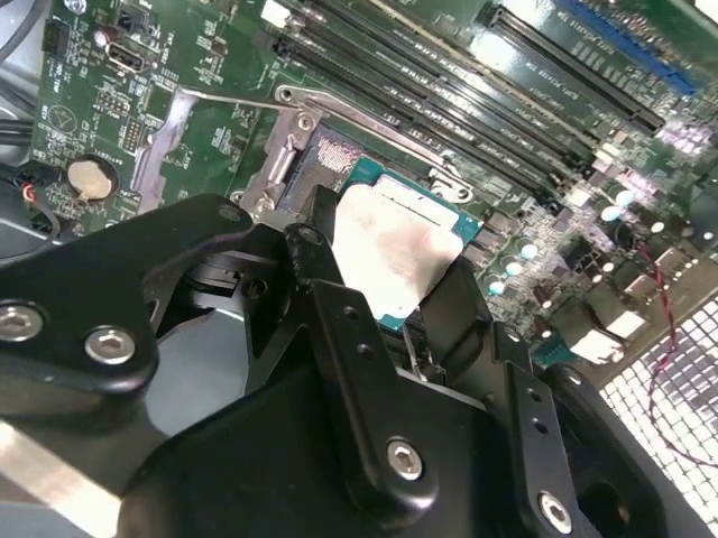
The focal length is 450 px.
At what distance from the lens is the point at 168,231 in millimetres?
92

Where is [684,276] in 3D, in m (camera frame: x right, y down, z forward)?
(0.163, 0.005, 0.219)

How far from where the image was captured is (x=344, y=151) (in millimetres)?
202

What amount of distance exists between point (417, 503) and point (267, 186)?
0.567ft

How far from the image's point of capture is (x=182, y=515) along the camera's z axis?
0.05 meters

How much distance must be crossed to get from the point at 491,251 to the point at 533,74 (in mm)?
88

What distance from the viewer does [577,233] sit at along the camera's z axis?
23.0 centimetres

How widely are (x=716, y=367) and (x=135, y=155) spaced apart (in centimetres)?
28.4

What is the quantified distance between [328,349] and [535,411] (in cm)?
4.6

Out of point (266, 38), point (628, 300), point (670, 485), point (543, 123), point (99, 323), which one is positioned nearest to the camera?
point (99, 323)

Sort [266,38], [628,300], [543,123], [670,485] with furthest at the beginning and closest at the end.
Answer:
1. [628,300]
2. [543,123]
3. [266,38]
4. [670,485]

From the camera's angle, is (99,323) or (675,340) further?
(675,340)

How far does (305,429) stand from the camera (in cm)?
7.0

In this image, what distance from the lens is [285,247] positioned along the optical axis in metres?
0.11

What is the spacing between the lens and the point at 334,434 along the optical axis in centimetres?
7.0

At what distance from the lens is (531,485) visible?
2.83 inches

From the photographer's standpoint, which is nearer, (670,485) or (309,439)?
(309,439)

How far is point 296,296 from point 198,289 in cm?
2.6

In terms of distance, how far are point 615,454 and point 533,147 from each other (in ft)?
0.48

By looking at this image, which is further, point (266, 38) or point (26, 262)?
point (266, 38)

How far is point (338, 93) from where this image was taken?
7.58 inches

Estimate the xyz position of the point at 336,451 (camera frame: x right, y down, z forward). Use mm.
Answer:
(-3, 29, 68)

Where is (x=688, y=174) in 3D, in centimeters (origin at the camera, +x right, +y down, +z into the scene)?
(15.9, -4.4, 21.1)
